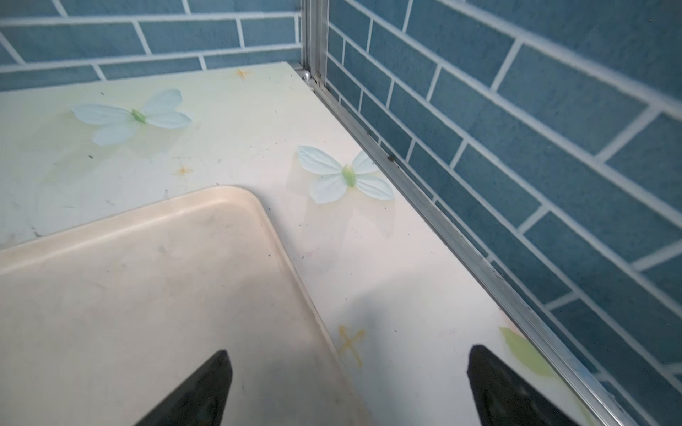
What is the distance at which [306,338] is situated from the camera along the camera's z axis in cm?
15.8

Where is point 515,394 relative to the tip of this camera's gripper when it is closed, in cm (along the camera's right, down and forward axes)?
(4.9, -0.4, -2.6)

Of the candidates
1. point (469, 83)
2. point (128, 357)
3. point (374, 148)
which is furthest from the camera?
point (374, 148)

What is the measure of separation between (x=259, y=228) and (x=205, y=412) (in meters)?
0.139

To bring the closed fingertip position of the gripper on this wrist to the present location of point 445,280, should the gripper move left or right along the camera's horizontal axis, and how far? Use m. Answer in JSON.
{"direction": "right", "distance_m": 0.084}

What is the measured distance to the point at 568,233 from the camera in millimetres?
195

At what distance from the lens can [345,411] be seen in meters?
0.139

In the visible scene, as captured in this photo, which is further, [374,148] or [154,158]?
[374,148]

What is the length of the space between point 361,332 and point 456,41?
0.253 meters

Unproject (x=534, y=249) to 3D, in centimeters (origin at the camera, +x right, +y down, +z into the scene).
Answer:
(17.5, 2.4, 22.4)

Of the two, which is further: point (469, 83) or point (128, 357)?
point (469, 83)

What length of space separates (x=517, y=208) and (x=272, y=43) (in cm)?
42.4

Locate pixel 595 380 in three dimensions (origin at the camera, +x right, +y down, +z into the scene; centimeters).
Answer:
(21.2, 12.6, 20.4)

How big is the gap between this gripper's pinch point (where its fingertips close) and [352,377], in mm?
69

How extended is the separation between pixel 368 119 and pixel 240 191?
251mm

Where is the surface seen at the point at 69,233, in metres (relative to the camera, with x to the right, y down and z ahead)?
(-0.194, 0.007, 0.168)

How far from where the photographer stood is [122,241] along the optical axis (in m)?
0.178

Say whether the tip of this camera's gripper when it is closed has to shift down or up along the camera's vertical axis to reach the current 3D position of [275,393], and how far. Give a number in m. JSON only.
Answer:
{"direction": "down", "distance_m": 0.042}

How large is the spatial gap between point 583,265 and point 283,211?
0.253m

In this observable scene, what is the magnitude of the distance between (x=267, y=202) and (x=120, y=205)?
0.118 metres

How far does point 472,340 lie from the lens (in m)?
0.174

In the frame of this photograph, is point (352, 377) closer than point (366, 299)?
Yes

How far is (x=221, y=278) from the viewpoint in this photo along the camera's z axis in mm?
173

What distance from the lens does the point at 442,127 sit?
0.271m

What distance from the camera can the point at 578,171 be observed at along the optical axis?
0.176 meters

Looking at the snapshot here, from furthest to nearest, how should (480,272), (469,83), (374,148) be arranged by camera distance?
(374,148) > (480,272) > (469,83)

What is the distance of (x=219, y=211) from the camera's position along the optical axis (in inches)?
8.13
